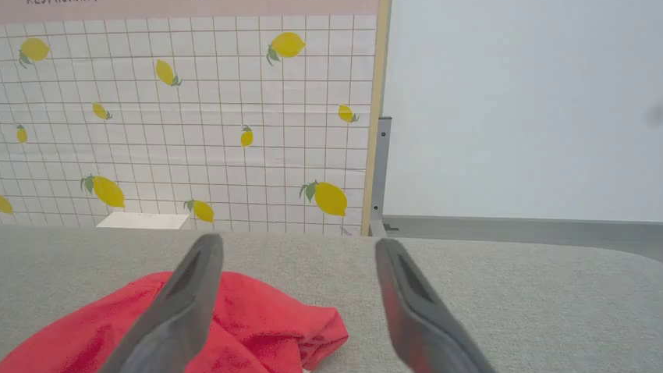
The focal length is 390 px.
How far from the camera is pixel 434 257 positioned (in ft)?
1.38

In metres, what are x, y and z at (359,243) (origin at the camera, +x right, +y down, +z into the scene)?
(0.031, 0.066, 0.446)

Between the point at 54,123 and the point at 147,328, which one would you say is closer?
the point at 147,328

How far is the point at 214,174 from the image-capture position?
37.45 inches

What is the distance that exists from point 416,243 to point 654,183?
1049 millimetres

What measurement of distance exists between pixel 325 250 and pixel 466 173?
81.9cm

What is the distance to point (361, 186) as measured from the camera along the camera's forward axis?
957 mm

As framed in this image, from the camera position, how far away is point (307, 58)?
856mm

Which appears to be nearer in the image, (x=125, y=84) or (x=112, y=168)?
(x=125, y=84)

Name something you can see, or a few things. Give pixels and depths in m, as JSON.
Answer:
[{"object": "garment", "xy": [246, 370], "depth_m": 0.199}]

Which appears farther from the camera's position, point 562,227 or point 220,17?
point 562,227

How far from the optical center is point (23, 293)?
31.5 cm

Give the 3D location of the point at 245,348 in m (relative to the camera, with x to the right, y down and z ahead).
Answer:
(-0.049, 0.092, 0.208)

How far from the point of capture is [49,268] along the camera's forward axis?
356 mm

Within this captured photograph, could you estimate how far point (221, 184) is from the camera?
962 mm

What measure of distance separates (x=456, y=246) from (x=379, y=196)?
27.48 inches

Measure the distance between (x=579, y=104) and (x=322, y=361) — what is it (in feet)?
3.54

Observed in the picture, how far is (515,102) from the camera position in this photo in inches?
42.01
